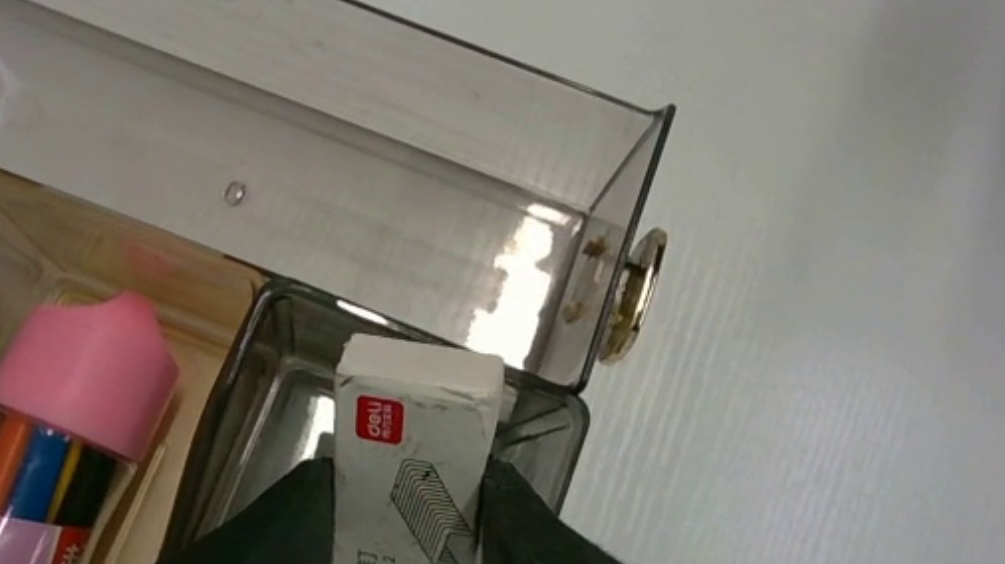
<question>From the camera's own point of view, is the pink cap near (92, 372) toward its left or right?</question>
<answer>left</answer>
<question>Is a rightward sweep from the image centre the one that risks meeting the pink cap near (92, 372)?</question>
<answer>no</answer>
